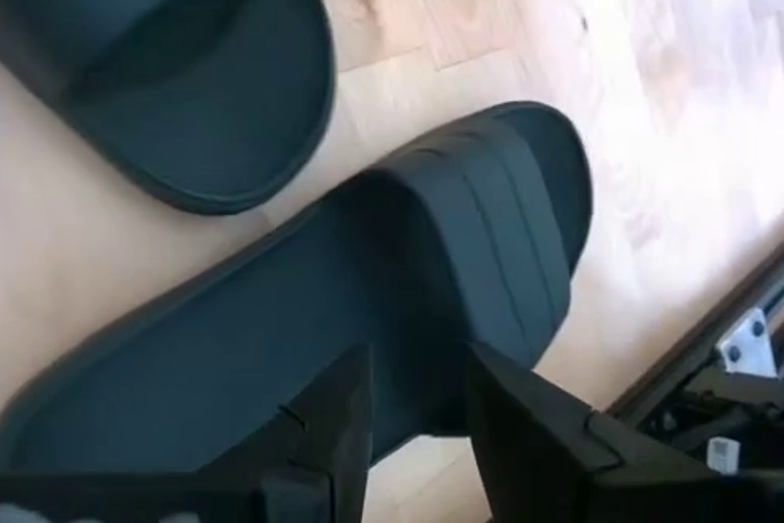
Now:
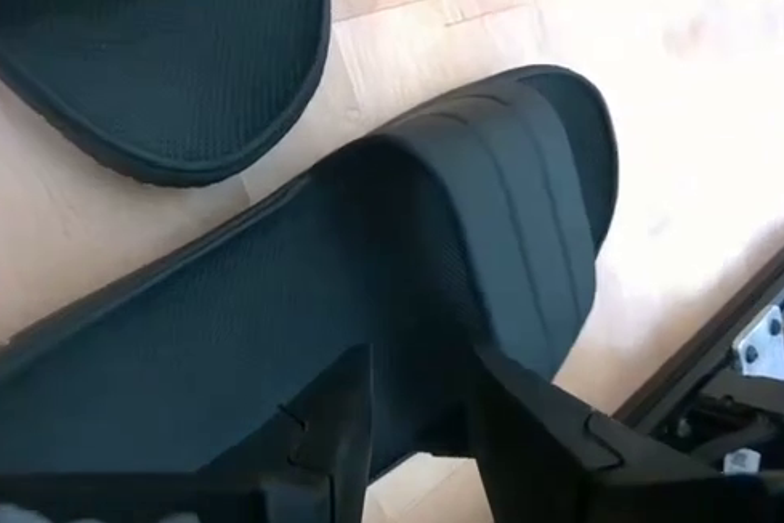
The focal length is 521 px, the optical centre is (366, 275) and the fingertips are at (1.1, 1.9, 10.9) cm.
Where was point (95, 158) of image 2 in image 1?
[151, 194]
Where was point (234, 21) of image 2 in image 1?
[259, 82]
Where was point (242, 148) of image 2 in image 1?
[266, 182]
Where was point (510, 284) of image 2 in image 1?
[488, 289]
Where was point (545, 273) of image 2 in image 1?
[520, 280]
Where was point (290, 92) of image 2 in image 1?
[305, 135]
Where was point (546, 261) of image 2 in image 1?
[520, 270]
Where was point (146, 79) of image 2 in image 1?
[191, 132]
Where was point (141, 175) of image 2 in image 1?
[187, 207]
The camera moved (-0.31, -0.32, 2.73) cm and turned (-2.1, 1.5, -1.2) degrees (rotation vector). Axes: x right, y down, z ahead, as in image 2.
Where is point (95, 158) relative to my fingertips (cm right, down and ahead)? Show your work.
Same point in image 1: (151, 194)
Lens distortion: small
Corrected for the turn = (151, 194) rotated by (2.1, -1.5, 1.2) degrees = (135, 169)
Disparity in x = 135 - 95 = 40 px
Pixels from centre = 135 - 366 = -231 px
Depth = (focal length * move right - pixels from centre * move ahead) / disparity = (521 * (-0.31) - (-231) * 2.73) / 40 = (-161.51 - (-630.63)) / 40 = 469.12 / 40 = 11.7 cm
Right of the camera = (x - centre x) * depth / focal length = (95 - 366) * 11.7 / 521 = -6.1 cm
Down from the camera = (y - centre y) * depth / focal length = (158 - 275) * 11.7 / 521 = -2.6 cm
From the fingertips = (right, down, depth) - fingertips = (-6.1, -2.6, 11.7) - (1.1, 1.9, 10.9) = (-7.2, -4.5, 0.8) cm
Would the fingertips close on that exact spot? no
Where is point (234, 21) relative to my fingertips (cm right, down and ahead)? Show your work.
Same point in image 1: (259, 82)
Lens distortion: small
Corrected for the turn = (259, 82) rotated by (2.1, -1.5, 1.2) degrees = (247, 56)
Disparity in y = 56 - 21 = 35 px
Pixels from centre = 56 - 275 = -219 px
Depth = (focal length * move down - pixels from centre * move ahead) / disparity = (521 * (-0.32) - (-219) * 2.73) / 35 = (-166.72 - (-597.87)) / 35 = 431.15 / 35 = 12.3 cm
Right of the camera = (x - centre x) * depth / focal length = (234 - 366) * 12.3 / 521 = -3.1 cm
Down from the camera = (y - centre y) * depth / focal length = (21 - 275) * 12.3 / 521 = -6.0 cm
From the fingertips = (right, down, depth) - fingertips = (-3.1, -6.0, 12.3) - (1.1, 1.9, 10.9) = (-4.2, -7.9, 1.4) cm
Would the fingertips close on that exact spot? no
